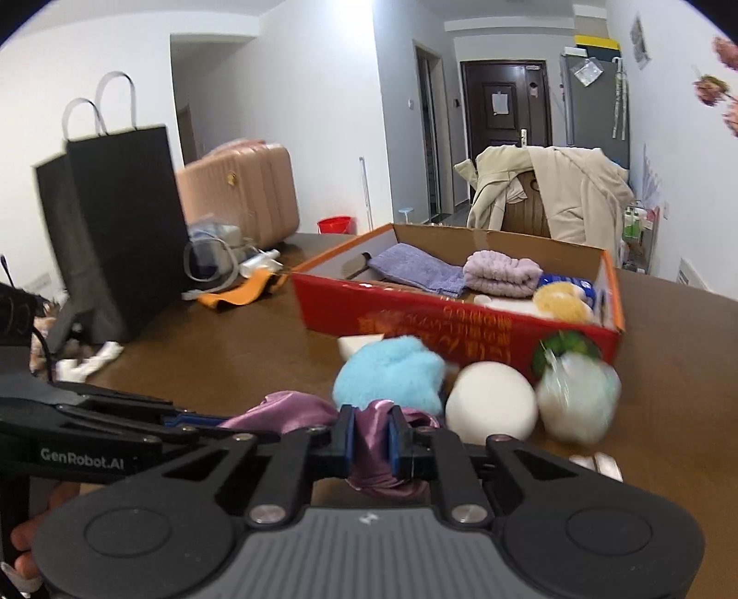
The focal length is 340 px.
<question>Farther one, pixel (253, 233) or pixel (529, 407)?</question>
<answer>pixel (253, 233)</answer>
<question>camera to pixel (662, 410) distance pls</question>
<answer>approximately 21.6 cm</answer>
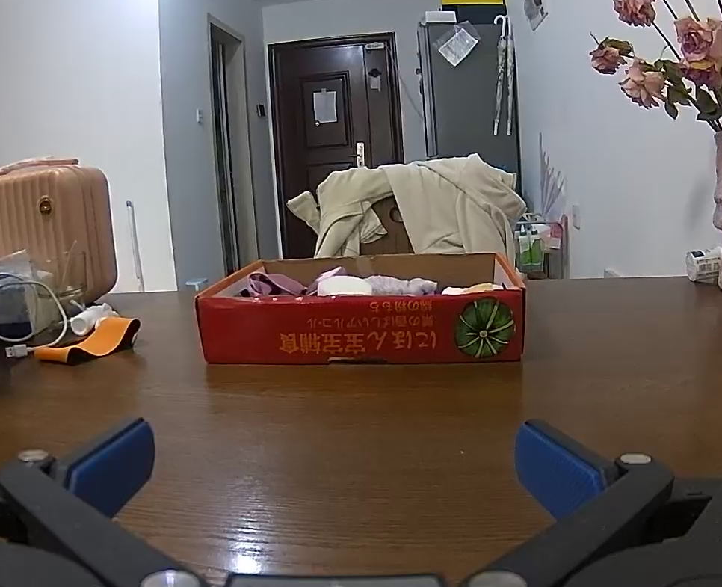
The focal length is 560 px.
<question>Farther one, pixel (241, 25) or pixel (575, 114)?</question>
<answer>pixel (241, 25)</answer>
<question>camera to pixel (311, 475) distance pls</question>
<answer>approximately 34.7 cm</answer>
